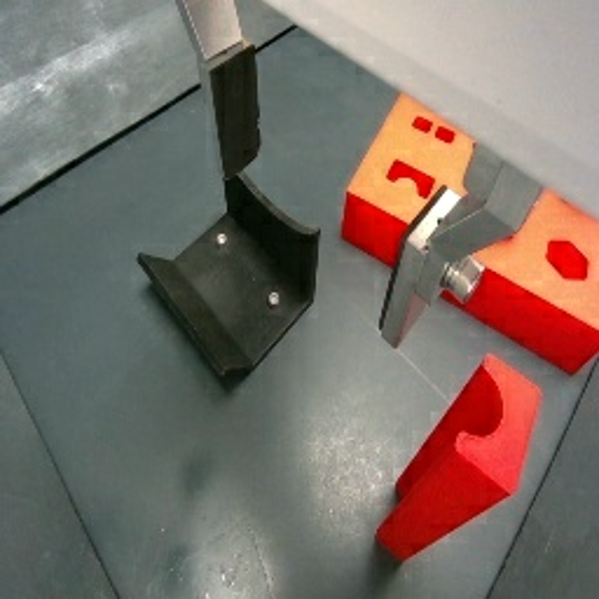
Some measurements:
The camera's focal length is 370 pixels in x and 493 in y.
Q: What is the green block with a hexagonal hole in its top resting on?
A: The block isn't green; it's red-orange, on a grey surface.
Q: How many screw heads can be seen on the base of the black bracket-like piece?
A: There are two screw heads visible on it.
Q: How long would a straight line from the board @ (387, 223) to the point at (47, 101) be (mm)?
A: 381 mm
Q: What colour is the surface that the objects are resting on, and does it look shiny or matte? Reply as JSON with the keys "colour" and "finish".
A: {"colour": "dark grey", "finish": "shiny"}
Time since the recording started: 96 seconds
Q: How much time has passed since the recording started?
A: 96 seconds have passed since the recording started.
